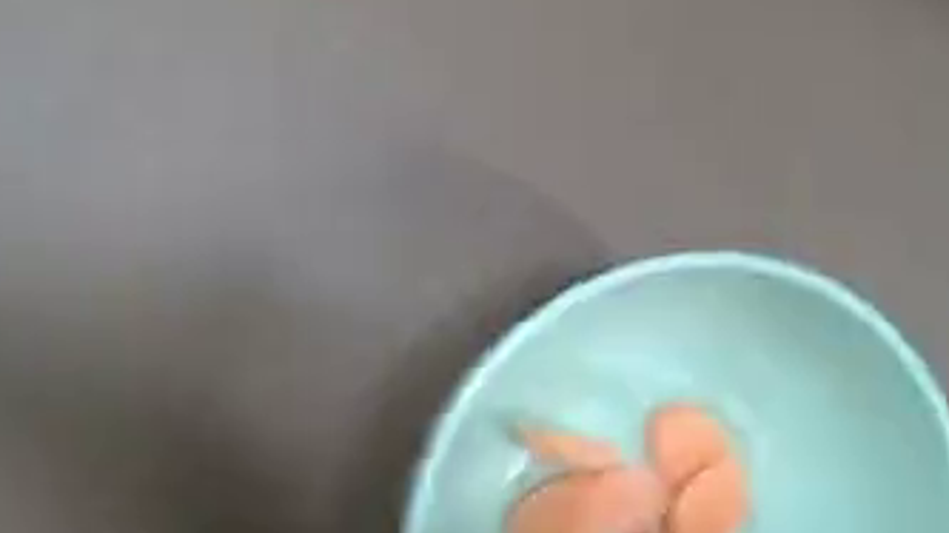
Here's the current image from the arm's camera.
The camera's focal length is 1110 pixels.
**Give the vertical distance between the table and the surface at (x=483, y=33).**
0 mm

